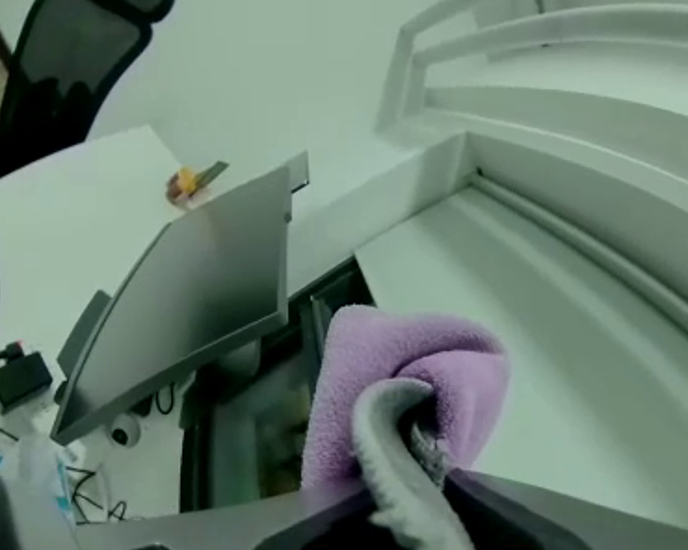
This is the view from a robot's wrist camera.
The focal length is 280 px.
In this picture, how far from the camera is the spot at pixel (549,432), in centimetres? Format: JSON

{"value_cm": 35.4}

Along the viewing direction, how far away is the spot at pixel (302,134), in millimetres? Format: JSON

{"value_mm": 1757}

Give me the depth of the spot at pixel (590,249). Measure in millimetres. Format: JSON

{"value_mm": 543}

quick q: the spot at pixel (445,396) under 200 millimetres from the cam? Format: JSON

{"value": true}

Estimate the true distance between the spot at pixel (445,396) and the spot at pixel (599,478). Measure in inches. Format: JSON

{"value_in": 18.6}

